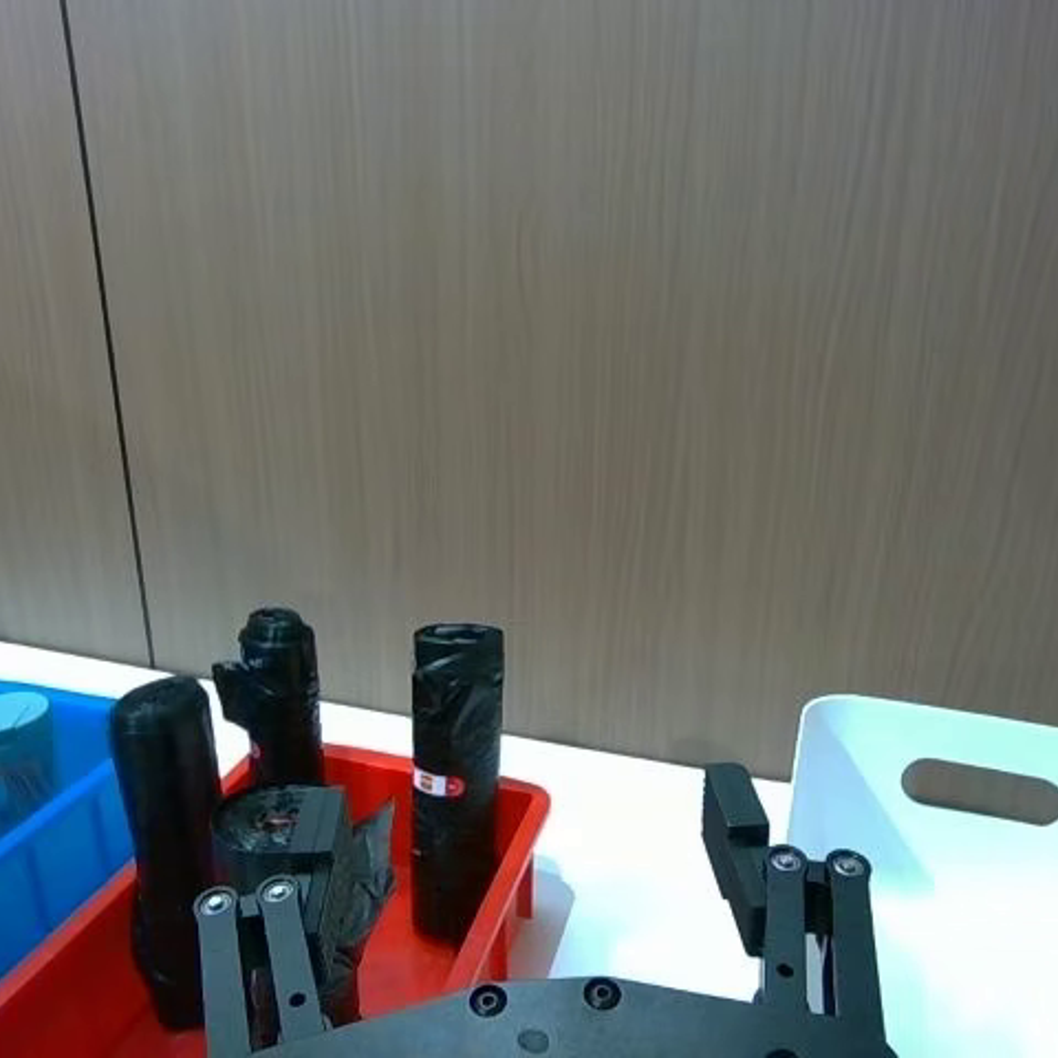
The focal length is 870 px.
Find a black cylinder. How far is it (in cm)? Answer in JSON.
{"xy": [455, 655], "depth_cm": 41.8}
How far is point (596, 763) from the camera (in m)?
0.623
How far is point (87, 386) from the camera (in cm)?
67.6
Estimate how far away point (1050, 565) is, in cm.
50.5
